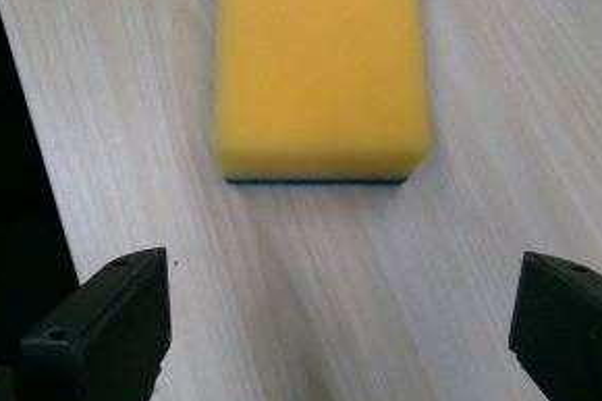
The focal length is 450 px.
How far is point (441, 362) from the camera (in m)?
0.16
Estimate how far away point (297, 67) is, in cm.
14.6
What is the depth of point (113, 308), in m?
0.07
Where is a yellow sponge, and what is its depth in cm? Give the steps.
Position in the image: (320, 102)
Endpoints: (216, 86), (424, 86)
Size in the image = 424 - 216 = 208 px
Physical size ~ 6.7 cm
Distance = focal length * physical size / size in the image = 450 * 6.7 / 208 = 14.5 cm
